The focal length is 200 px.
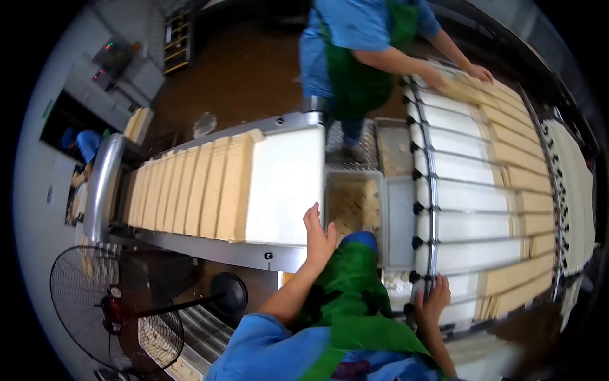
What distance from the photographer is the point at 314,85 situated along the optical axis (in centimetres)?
75.4

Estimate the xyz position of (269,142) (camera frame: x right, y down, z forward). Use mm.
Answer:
(-147, -199, 666)

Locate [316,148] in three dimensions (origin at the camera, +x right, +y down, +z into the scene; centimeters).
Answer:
(1.8, -16.0, 61.4)

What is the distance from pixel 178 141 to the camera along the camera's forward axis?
1954 mm

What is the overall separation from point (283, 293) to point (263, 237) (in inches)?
10.08

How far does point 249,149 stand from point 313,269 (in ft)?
1.56

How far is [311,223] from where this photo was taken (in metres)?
0.47

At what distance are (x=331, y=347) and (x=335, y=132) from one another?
61.33 inches

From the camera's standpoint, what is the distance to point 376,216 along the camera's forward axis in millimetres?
1334

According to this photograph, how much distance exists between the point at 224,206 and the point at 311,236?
33.5 cm

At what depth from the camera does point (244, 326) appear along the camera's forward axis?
26.5 cm

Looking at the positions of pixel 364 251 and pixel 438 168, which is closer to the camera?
pixel 438 168

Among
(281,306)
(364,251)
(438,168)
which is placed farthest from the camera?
(364,251)

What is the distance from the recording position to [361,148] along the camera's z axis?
1491 mm

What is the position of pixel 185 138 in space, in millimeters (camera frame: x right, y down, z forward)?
(-1566, -746, 1982)

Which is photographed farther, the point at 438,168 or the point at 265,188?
the point at 265,188

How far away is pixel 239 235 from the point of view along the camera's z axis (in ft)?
1.95

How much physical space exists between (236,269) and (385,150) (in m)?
1.55

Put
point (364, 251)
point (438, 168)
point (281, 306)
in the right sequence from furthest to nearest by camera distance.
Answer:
1. point (364, 251)
2. point (438, 168)
3. point (281, 306)

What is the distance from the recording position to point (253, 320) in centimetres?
28.0

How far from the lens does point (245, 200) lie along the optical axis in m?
0.63

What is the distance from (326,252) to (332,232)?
0.179ft
